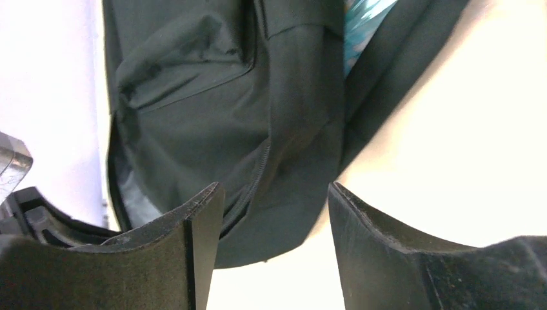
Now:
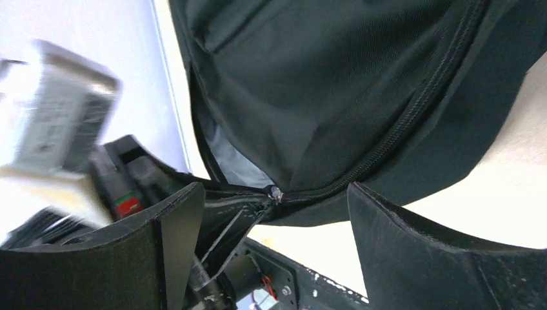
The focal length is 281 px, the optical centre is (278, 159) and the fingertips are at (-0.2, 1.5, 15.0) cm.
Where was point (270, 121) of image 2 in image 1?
[176, 174]
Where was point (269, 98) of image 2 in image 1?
[177, 157]
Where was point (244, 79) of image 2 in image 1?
[159, 137]
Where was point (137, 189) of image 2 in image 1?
[29, 233]
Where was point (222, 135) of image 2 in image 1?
[134, 180]
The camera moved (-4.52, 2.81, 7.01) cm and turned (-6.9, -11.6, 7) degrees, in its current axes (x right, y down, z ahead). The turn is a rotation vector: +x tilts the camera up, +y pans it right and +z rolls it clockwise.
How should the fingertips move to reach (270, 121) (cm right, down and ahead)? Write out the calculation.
Match in image 1: (176, 174)
Lens distortion: small
Without the rotation = (176, 174) rotated by (6.9, 11.6, -7) degrees = (237, 149)
Parallax in x = 237 - 270 = -33 px
Pixels from centre = 237 - 278 = -41 px
Depth = (focal length * move right - pixels from centre * move ahead) / parallax = (281 * (-4.52) - (-41) * 7.01) / (-33) = (-1270.12 - (-287.41)) / (-33) = -982.71 / (-33) = 29.8 cm
Right of the camera = (x - centre x) * depth / focal length = (270 - 278) * 29.8 / 281 = -0.8 cm
Down from the camera = (y - centre y) * depth / focal length = (121 - 159) * 29.8 / 281 = -4.0 cm
From the fingertips = (right, down, depth) - fingertips = (-0.8, -4.0, 29.8) - (-0.2, 1.5, 15.0) = (-0.6, -5.5, 14.8) cm
Is that point where the fingertips would close? no
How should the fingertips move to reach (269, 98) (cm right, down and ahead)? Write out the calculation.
Match in image 1: (177, 157)
Lens distortion: small
Without the rotation = (177, 157) rotated by (6.9, 11.6, -7) degrees = (236, 132)
Parallax in y = 132 - 98 = 34 px
Pixels from centre = 132 - 159 = -27 px
Depth = (focal length * move down - pixels from centre * move ahead) / parallax = (281 * 2.81 - (-27) * 7.01) / 34 = (789.61 - (-189.27)) / 34 = 978.88 / 34 = 28.8 cm
Right of the camera = (x - centre x) * depth / focal length = (269 - 278) * 28.8 / 281 = -0.9 cm
Down from the camera = (y - centre y) * depth / focal length = (98 - 159) * 28.8 / 281 = -6.3 cm
From the fingertips = (right, down, depth) - fingertips = (-0.9, -6.3, 28.8) - (-0.2, 1.5, 15.0) = (-0.7, -7.8, 13.8) cm
Is that point where the fingertips would close? no
